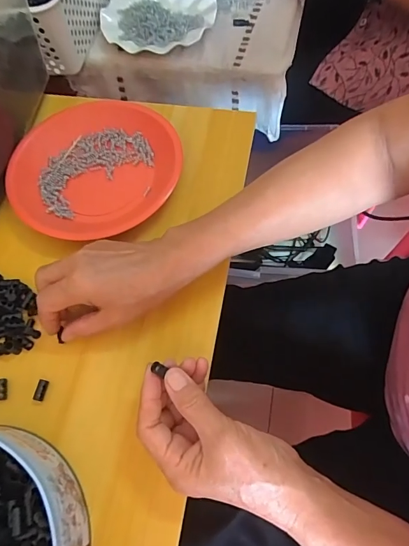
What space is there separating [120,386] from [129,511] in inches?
3.84

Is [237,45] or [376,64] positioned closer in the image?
[237,45]

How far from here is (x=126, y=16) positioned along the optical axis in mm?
624

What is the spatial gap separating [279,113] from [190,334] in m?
0.392

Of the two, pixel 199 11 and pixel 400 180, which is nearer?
pixel 400 180

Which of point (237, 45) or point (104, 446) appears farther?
point (237, 45)

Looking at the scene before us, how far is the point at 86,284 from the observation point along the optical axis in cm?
31.3

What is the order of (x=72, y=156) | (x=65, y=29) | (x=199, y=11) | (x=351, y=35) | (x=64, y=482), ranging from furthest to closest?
(x=351, y=35) → (x=199, y=11) → (x=65, y=29) → (x=72, y=156) → (x=64, y=482)

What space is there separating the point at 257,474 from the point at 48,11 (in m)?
0.584

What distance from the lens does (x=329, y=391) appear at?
51.1 centimetres

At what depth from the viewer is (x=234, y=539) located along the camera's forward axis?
32.7 centimetres

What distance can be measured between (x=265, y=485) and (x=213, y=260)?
0.174 m

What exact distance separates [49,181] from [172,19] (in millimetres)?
358

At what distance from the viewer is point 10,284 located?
0.388 meters

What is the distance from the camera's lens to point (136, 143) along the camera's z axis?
0.466m

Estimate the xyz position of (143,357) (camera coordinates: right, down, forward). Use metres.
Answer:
(-0.058, 0.079, 0.364)

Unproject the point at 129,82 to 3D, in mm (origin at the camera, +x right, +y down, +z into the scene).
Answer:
(-125, -312, 626)

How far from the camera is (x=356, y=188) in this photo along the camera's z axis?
0.349m

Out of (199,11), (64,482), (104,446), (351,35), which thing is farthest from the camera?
(351,35)

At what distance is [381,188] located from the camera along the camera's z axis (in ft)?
1.155

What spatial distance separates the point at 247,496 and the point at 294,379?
0.268 m

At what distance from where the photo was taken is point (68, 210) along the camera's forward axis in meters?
0.432

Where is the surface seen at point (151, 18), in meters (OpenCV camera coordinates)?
(-0.084, -0.397, 0.596)
